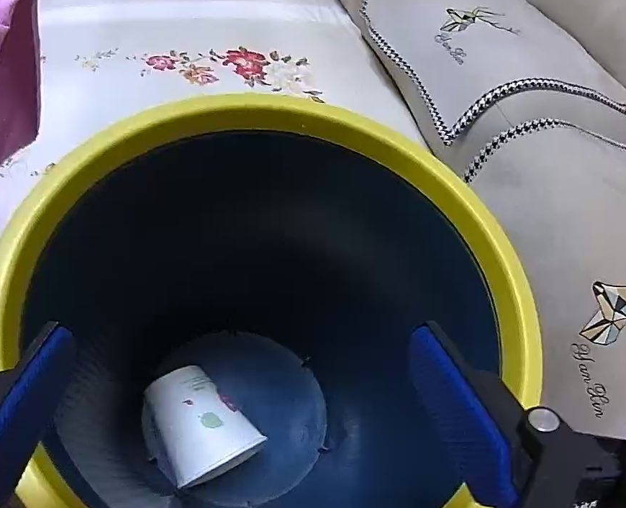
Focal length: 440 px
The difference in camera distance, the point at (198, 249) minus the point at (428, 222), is 3.5 centimeters.
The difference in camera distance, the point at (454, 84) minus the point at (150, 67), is -15.2 centimeters.
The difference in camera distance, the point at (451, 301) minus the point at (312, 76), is -80.7 centimeters.
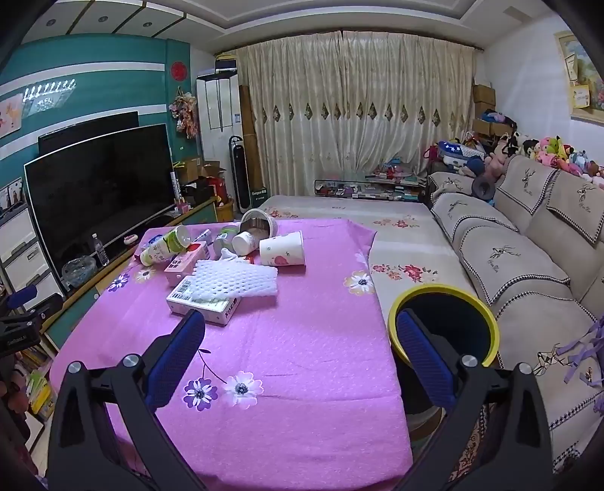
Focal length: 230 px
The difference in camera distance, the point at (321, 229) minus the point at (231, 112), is -174.2 centimeters.
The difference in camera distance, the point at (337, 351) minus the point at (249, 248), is -19.2 centimeters.
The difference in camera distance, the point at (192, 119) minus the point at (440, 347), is 205.9 centimeters.
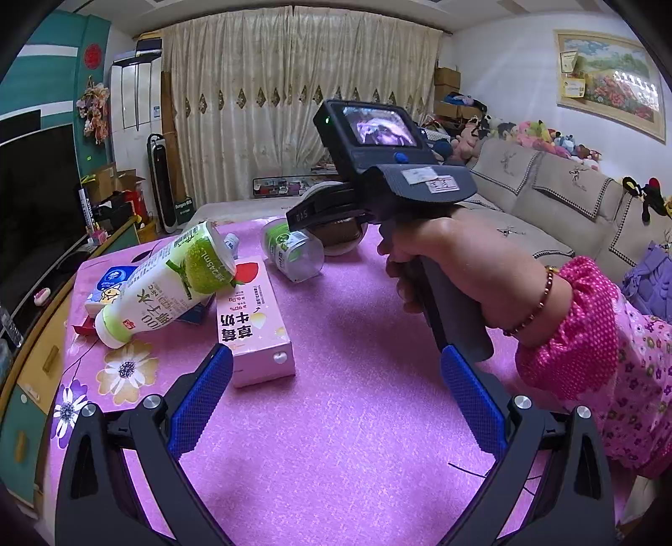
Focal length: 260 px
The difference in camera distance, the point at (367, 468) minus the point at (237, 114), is -197.3 centimeters.
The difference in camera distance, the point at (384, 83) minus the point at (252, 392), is 196.3 centimeters.
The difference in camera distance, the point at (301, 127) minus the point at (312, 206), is 217.3 centimeters.
